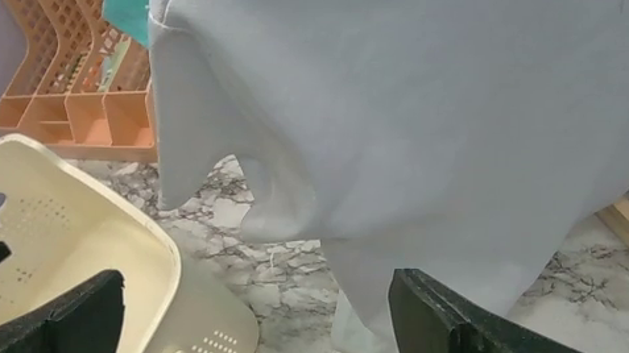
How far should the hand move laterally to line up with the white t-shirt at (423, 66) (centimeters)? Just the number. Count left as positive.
-7.9
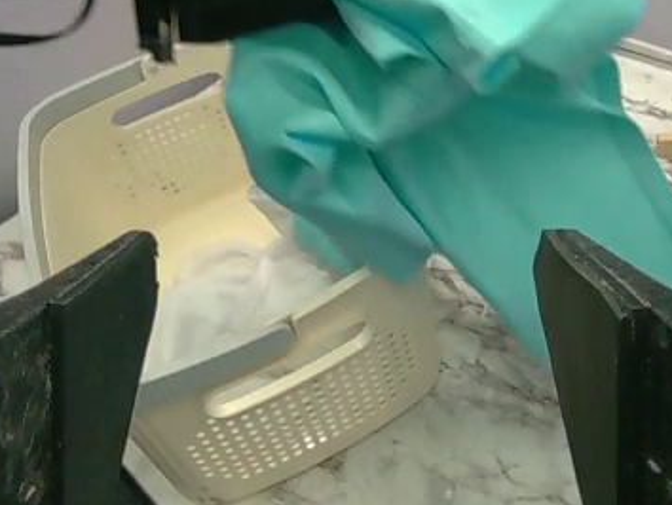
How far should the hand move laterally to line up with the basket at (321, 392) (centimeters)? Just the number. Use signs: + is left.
3.3
